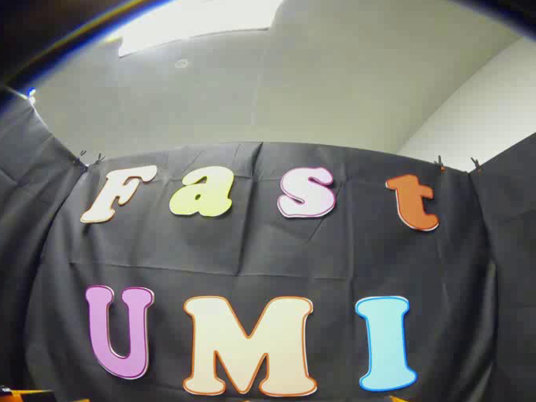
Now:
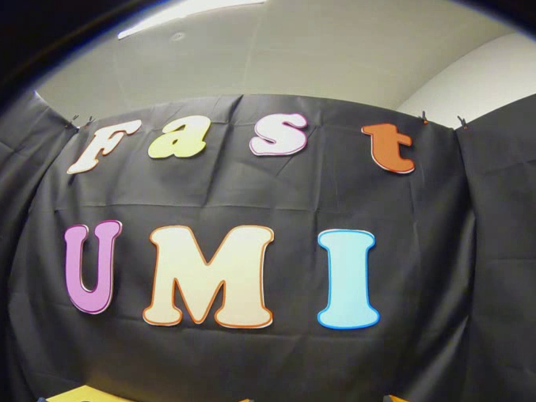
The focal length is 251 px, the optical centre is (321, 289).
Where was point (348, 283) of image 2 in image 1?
[387, 349]
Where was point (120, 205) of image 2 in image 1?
[146, 267]
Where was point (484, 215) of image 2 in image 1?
[503, 264]
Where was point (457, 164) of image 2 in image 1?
[475, 212]
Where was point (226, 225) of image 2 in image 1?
[264, 296]
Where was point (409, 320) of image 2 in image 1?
[442, 375]
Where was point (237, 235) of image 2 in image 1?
[275, 307]
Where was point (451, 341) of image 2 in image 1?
[478, 387]
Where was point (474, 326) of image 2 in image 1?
[499, 371]
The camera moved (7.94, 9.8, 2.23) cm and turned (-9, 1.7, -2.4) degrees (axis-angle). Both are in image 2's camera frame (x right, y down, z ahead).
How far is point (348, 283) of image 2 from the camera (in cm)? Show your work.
Match in image 1: (387, 349)
Lens distortion: too large to triangulate
Depth by eye ≈ 63.4 cm
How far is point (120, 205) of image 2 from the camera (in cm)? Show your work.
Match in image 1: (146, 267)
Lens distortion: too large to triangulate
Depth by eye ≈ 49.9 cm
